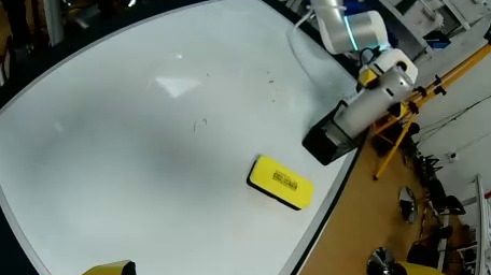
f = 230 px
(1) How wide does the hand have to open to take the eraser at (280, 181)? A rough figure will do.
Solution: Roughly 55 mm.
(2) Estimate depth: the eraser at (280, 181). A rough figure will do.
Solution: Roughly 364 mm.
